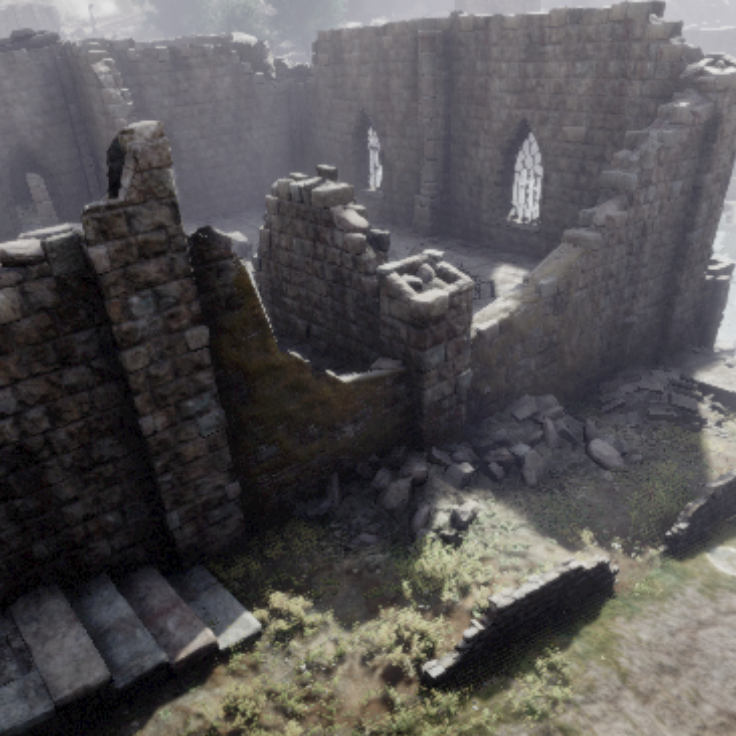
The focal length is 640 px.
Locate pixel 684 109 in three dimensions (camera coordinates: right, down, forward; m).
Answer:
(7.43, -5.92, 16.12)

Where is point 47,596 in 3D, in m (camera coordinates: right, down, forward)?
(-4.95, 3.54, 9.54)

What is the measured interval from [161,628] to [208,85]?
997 inches

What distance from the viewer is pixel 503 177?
2295cm

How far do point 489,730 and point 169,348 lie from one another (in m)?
6.96

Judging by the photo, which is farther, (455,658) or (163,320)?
(163,320)

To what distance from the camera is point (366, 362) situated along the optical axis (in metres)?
15.2

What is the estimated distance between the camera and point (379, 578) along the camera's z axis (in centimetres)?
1083

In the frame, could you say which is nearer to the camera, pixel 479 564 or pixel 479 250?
pixel 479 564

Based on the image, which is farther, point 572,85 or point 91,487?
point 572,85

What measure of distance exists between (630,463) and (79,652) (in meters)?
11.8

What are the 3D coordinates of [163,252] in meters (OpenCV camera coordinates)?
(-2.81, -1.53, 9.19)

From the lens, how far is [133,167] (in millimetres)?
8680

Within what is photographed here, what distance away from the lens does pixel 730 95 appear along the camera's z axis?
16.6m

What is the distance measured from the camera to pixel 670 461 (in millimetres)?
14487

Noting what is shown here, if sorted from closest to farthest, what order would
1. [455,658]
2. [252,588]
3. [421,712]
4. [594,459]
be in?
[421,712] < [455,658] < [252,588] < [594,459]

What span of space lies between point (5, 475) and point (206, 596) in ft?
11.7

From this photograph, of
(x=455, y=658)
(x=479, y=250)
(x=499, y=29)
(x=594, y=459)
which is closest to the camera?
(x=455, y=658)

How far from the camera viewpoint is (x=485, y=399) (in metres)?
15.2

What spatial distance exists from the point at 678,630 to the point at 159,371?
879cm

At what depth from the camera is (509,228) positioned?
2318cm

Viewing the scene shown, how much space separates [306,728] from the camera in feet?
26.6

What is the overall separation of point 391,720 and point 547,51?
62.4ft
